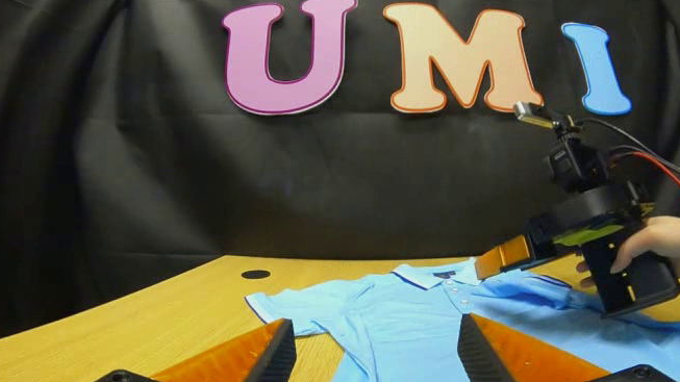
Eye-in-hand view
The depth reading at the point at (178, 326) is 13 inches.
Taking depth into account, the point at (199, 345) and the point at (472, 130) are 25 inches apart.
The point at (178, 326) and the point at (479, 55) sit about 30 inches from each other.
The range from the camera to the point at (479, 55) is 25 inches.
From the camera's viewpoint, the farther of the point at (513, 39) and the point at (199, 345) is the point at (513, 39).
